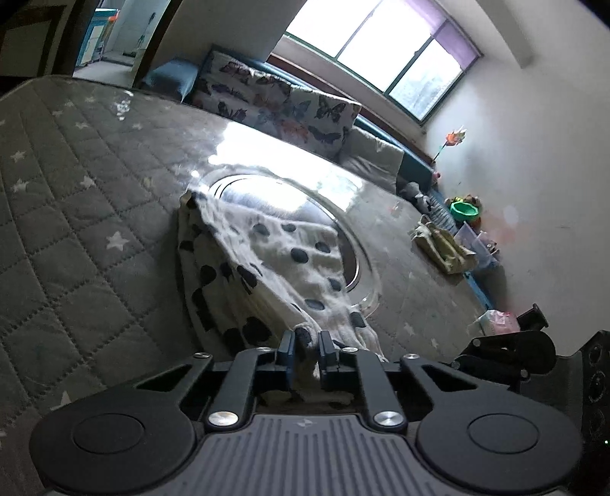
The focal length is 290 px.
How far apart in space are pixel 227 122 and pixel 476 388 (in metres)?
0.647

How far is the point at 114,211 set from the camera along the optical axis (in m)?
0.240

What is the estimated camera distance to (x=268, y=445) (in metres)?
0.053

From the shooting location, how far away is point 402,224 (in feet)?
2.330

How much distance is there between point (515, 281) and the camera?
1.783m

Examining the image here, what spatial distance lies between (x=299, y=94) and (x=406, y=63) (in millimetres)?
1680

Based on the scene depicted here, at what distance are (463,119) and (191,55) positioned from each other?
2.672 m

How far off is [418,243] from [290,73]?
6.393ft

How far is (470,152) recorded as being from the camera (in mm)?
2323

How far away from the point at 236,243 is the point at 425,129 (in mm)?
3442

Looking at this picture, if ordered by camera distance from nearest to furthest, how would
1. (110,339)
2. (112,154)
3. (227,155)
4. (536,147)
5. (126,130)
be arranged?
(110,339) → (112,154) → (126,130) → (227,155) → (536,147)

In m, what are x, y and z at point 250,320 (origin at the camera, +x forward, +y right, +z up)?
(0.193, -0.038, -0.035)

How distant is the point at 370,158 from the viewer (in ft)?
6.860

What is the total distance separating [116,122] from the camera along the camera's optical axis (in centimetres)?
33.7

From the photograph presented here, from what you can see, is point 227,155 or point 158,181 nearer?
point 158,181

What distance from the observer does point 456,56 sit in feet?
7.234

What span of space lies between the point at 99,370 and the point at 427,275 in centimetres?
59.2

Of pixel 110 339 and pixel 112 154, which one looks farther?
pixel 112 154

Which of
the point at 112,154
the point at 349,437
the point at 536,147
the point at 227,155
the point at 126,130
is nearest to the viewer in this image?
the point at 349,437

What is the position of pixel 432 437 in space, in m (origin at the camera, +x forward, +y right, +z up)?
(0.052, 0.028, -0.038)

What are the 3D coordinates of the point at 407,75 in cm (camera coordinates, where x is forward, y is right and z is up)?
(245.3, 111.5, 212.5)

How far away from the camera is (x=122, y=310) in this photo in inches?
7.40

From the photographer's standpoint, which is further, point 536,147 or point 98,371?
point 536,147
